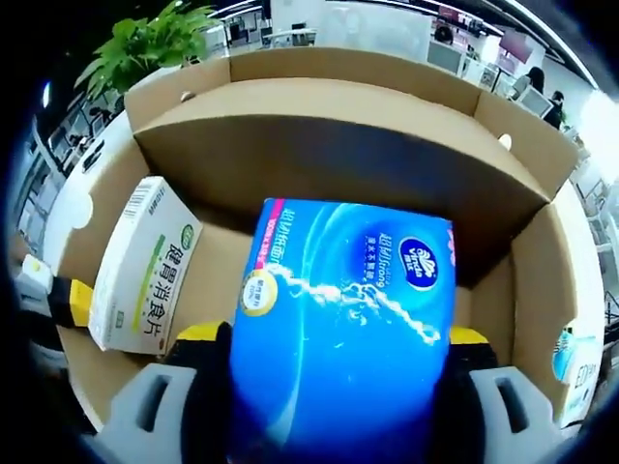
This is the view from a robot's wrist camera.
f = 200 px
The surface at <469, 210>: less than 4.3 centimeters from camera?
no

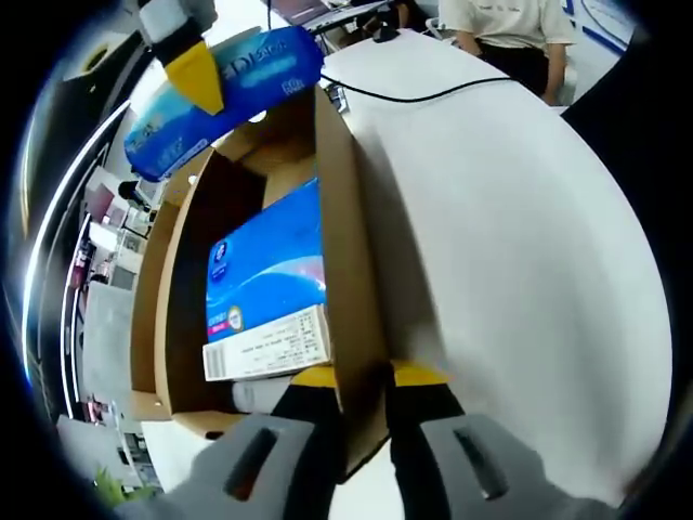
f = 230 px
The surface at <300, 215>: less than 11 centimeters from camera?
no

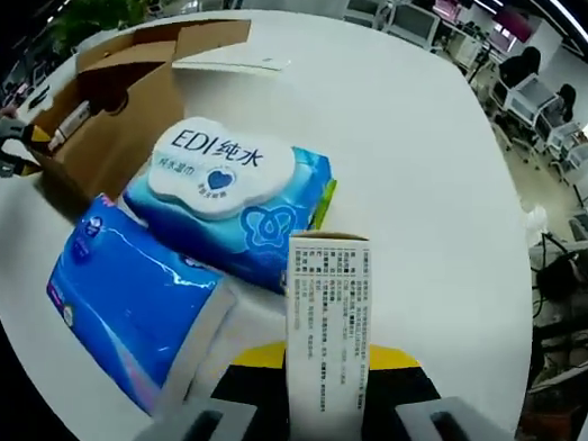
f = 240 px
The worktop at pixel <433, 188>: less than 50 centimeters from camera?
yes

